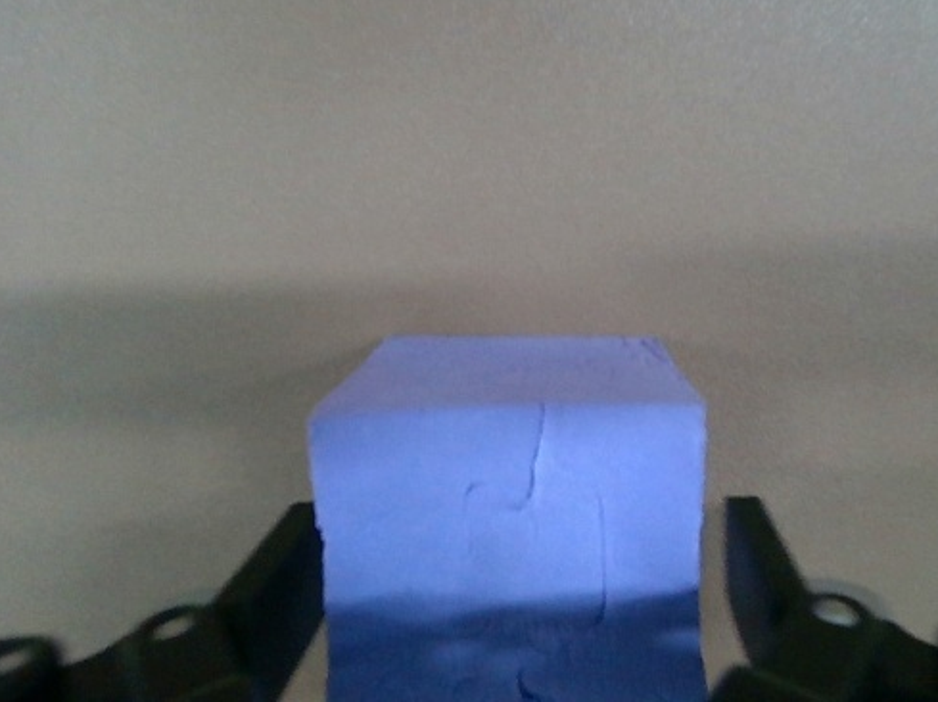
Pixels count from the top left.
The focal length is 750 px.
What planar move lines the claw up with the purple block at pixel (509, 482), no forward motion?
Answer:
You'd go 0.001 m to the left and 0.027 m up.
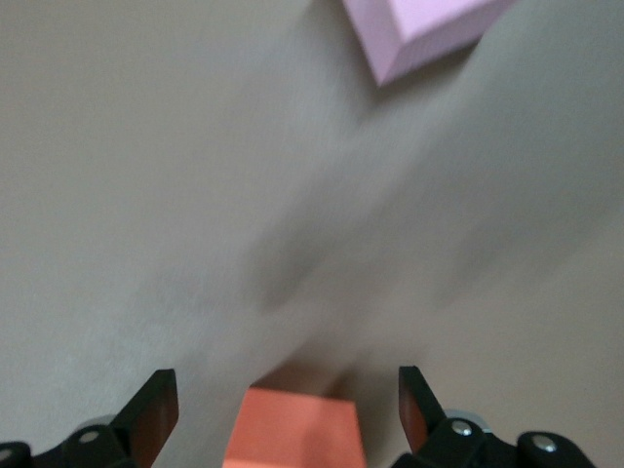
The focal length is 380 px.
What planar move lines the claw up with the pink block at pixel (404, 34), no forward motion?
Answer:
You'd go 0.044 m to the right and 0.137 m up.
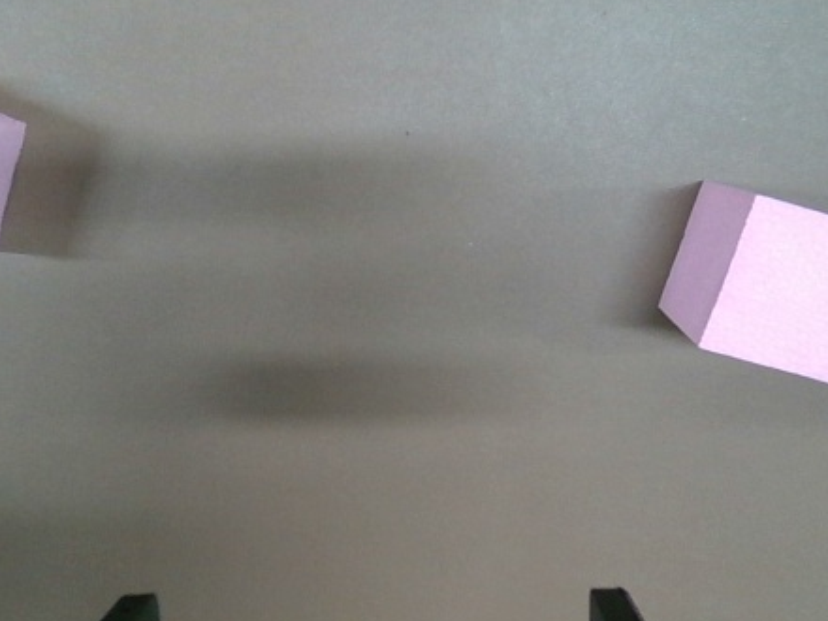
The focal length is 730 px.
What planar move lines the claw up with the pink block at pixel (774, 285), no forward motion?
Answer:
You'd go 0.138 m to the right and 0.066 m up.
